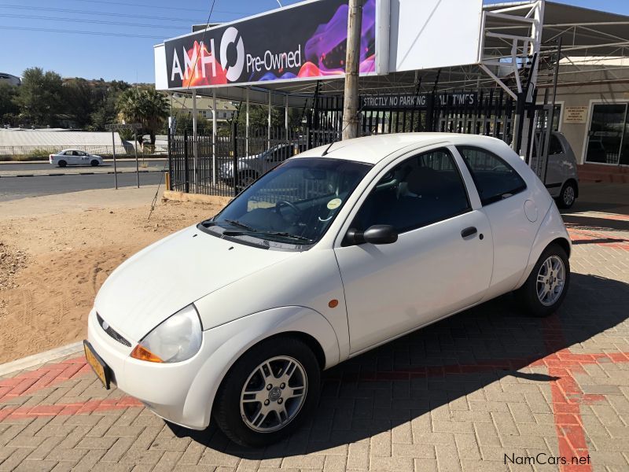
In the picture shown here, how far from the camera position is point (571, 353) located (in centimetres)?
395

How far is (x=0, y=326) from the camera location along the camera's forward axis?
18.9ft

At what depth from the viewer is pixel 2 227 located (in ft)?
35.1

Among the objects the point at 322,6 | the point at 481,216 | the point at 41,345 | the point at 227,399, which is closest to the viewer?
the point at 227,399

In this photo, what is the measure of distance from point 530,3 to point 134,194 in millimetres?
14640

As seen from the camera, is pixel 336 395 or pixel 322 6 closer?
pixel 336 395

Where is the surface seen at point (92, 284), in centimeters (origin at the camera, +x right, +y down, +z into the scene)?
(-304, 66, 668)

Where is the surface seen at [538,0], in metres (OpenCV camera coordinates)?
(3.56, -3.74, 7.74)

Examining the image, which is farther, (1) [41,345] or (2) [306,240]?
(1) [41,345]

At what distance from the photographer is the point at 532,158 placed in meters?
10.2

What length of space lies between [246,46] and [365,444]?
11.4 metres

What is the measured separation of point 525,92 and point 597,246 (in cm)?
283

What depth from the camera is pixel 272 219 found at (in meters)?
3.64

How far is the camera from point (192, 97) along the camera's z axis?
17141 millimetres

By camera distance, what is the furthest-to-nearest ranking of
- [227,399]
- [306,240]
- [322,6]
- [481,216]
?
[322,6]
[481,216]
[306,240]
[227,399]

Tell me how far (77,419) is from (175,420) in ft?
3.73

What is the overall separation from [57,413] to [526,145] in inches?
333

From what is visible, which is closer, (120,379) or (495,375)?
(120,379)

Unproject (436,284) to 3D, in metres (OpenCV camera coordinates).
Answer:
(0.89, 0.35, 3.55)

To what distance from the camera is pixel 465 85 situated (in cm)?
1673

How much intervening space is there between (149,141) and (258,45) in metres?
50.0

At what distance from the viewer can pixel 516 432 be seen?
9.84 ft

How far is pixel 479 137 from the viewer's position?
4277mm
